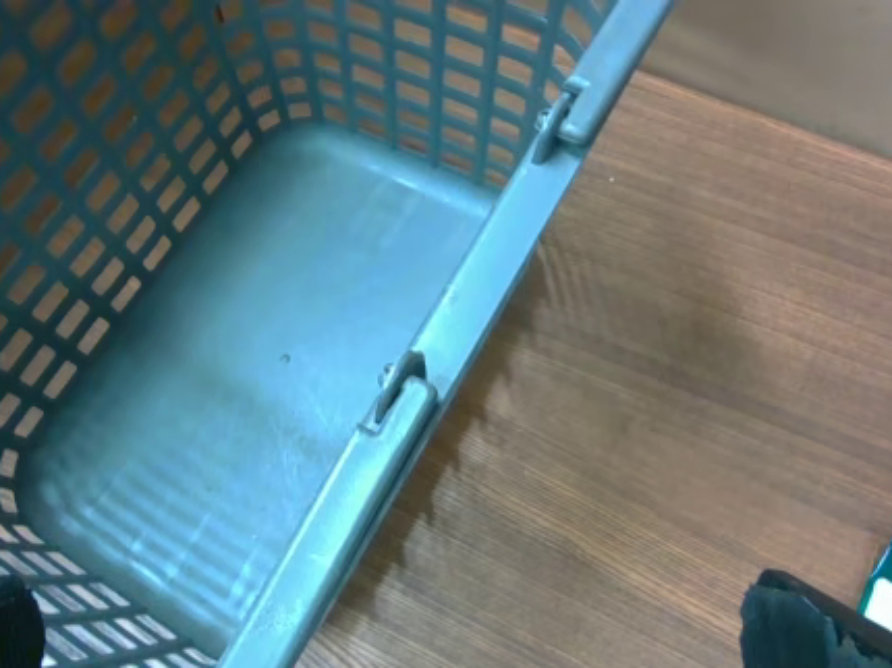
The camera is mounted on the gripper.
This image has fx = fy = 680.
1. Camera view: the basket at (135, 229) left or right of the gripper? Reply in plain English.
Left, no doubt.
2. How much further along its pointing direction must the tool tip go to reach the level of the basket? Reply in plain English.
Roughly 37.3cm.
